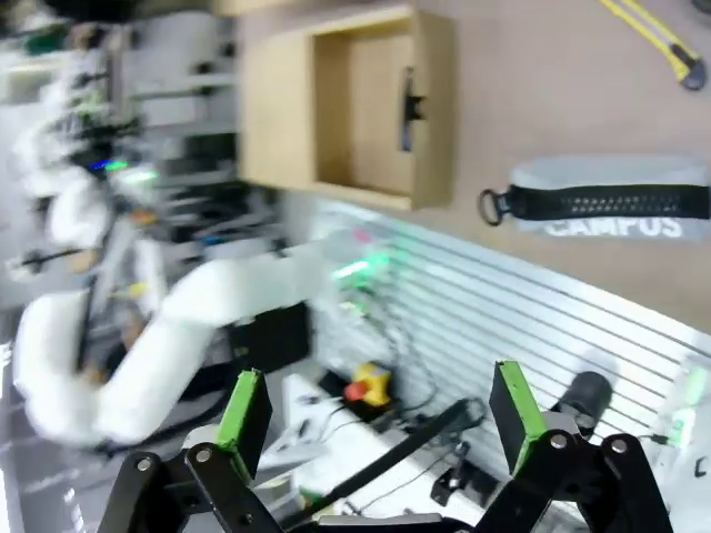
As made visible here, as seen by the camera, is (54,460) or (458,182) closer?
(458,182)

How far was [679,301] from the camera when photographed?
1.065ft

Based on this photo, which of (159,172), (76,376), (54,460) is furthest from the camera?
(54,460)

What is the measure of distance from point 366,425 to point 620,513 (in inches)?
34.96

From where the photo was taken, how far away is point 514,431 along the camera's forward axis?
107mm

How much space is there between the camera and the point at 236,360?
2358 millimetres

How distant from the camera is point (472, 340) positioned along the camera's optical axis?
0.718 m

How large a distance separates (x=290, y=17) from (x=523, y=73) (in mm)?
466

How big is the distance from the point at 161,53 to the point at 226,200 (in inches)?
74.67

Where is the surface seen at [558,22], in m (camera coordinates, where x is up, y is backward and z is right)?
(0.273, -0.340, 0.219)

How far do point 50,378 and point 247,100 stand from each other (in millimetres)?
573

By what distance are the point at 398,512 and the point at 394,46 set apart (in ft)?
3.137

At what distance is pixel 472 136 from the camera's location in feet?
1.527

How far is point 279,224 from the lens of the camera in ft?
7.740

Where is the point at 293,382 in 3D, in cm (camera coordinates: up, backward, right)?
(-28.3, -103.6, -16.3)

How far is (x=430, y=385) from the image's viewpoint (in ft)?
2.707

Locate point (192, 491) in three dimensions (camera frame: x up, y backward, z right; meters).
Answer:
(-0.057, -0.090, -0.043)

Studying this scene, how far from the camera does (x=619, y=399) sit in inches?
20.43

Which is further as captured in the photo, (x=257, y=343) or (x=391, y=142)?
(x=257, y=343)

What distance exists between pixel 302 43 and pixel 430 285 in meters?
0.485

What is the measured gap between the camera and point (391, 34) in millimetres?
501

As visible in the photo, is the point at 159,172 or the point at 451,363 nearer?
the point at 451,363

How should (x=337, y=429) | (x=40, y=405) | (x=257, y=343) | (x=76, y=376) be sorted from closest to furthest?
1. (x=40, y=405)
2. (x=76, y=376)
3. (x=337, y=429)
4. (x=257, y=343)
